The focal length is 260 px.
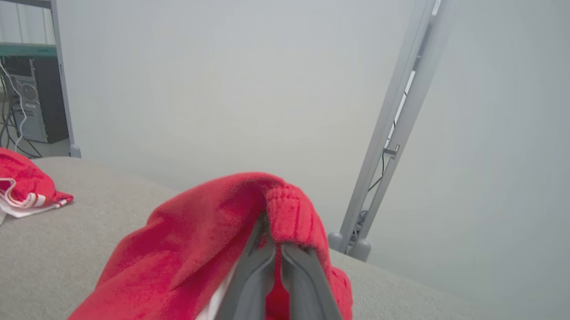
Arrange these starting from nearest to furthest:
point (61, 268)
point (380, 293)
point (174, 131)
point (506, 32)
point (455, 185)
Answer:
1. point (61, 268)
2. point (380, 293)
3. point (506, 32)
4. point (455, 185)
5. point (174, 131)

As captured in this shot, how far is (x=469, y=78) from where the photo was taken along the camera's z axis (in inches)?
19.95

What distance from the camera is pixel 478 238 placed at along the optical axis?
1.894ft

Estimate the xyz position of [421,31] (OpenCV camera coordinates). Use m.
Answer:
(0.261, -0.247, 0.511)

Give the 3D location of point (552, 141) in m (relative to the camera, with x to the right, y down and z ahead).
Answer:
(0.501, -0.035, 0.486)

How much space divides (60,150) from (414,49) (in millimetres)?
1645

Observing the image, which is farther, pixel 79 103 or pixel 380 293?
pixel 79 103

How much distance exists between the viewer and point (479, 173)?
54.3 centimetres

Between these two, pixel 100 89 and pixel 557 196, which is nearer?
pixel 557 196

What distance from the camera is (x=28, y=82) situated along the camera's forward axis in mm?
1226

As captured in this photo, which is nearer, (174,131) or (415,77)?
(415,77)

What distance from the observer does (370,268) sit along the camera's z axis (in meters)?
0.389

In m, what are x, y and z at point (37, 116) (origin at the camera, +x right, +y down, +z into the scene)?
(-1.326, -0.234, 1.297)

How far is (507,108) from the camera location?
498 mm

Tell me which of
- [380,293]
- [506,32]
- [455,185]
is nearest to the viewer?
[380,293]

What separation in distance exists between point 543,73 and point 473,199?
26.4cm

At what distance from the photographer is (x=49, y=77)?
4.309 feet

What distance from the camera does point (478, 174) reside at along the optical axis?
544mm

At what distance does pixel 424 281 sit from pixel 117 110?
3.235ft

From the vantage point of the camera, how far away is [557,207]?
0.510 meters

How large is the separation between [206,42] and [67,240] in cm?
52.0

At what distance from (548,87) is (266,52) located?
0.544 meters

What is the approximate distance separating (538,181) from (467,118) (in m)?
0.185
